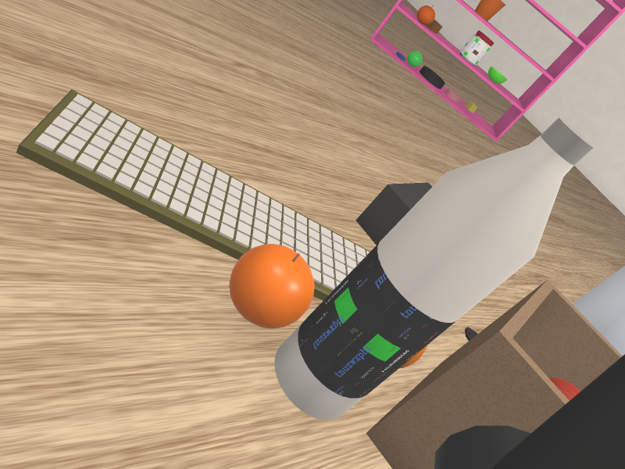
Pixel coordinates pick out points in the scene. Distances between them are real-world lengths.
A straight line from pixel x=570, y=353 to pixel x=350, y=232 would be 0.323 meters long.
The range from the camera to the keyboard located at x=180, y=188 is 0.548 meters.
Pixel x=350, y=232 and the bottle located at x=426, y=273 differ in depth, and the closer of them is the bottle located at x=426, y=273.
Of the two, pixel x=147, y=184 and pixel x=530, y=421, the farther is pixel x=147, y=184.
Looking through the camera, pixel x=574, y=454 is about 0.234 meters away.
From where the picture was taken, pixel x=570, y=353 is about 0.548 meters away.
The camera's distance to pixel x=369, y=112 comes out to 1.224 meters.
